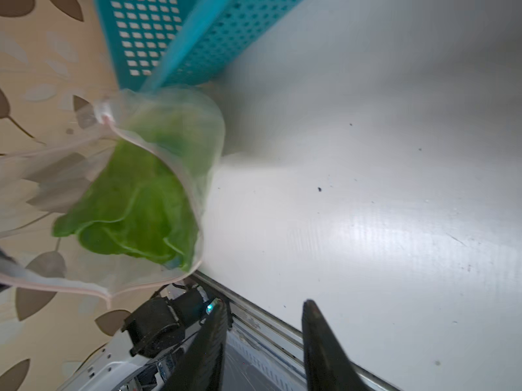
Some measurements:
My hand camera: how far up or down to the green chinese cabbage at (135, 209) from my aim? In centimetres, please.

Roughly 0.8 centimetres up.

left or right for the green chinese cabbage at (135, 209)

Pretty sure it's left.

how far forward along the gripper's pointing direction is the green chinese cabbage at (135, 209) relative to the finger tips
In centimetres, please.

Estimated 7.0 centimetres.

